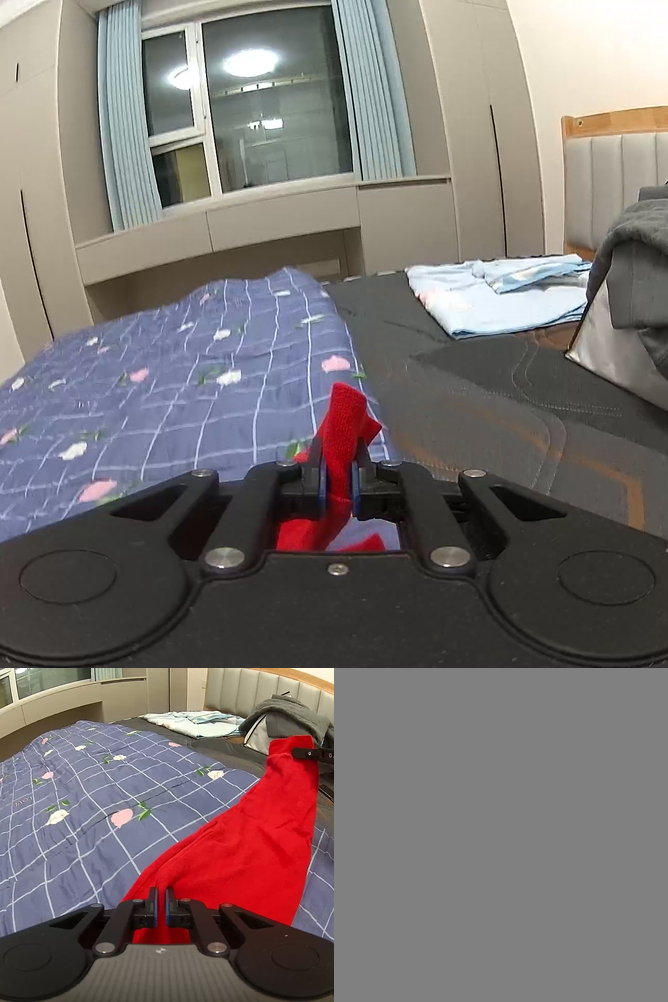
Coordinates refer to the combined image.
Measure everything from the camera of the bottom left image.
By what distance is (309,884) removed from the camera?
8.39 inches

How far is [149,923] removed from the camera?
0.093 metres

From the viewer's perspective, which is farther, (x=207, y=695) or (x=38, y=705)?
(x=207, y=695)

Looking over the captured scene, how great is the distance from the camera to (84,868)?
0.254 m

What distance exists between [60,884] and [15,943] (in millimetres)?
214

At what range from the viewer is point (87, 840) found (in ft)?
0.947

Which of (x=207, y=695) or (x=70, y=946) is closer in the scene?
(x=70, y=946)

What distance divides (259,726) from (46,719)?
1.541 metres

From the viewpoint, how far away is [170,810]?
321 mm

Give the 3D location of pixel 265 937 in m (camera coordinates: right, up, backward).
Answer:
(0.039, -0.039, -0.058)

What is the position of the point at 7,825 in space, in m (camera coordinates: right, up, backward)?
(-0.369, 0.029, -0.326)

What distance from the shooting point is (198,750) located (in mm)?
633

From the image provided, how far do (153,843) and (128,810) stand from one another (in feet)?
0.310

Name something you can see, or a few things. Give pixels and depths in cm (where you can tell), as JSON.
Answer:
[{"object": "red pants", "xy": [249, 842]}, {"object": "checked quilt", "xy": [56, 812], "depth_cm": 34.8}]

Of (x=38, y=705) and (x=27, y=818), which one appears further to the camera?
(x=38, y=705)

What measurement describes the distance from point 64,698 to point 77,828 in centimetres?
144.7

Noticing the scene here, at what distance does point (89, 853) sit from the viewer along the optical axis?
0.889 ft

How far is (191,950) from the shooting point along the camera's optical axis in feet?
0.185
